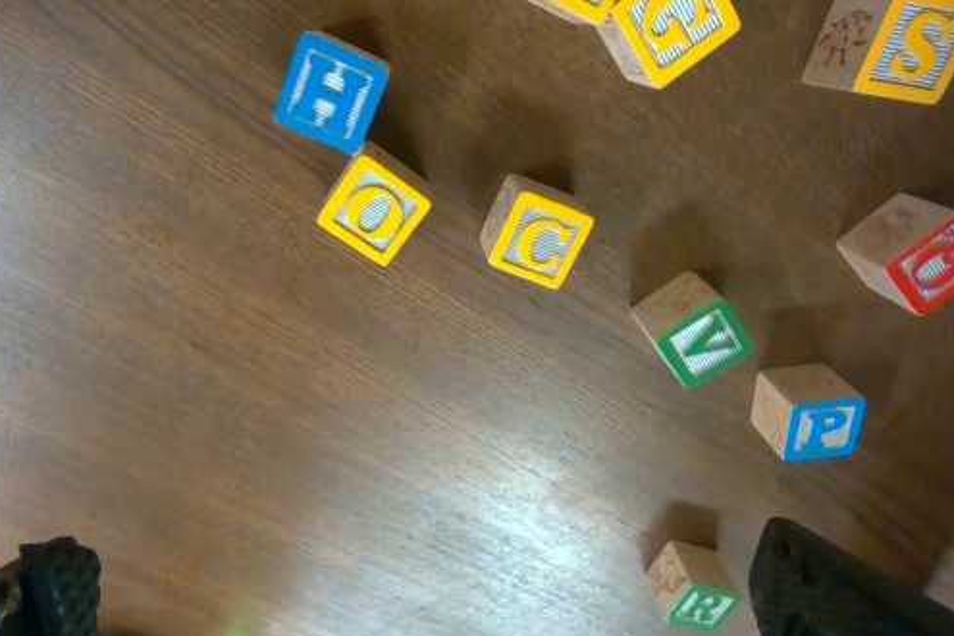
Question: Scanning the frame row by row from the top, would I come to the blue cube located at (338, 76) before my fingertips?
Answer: Yes.

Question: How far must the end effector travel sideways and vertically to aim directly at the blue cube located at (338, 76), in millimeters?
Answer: Move the gripper 21 millimeters left and 63 millimeters up.

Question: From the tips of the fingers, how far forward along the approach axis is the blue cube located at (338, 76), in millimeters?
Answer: 148 millimeters ahead.

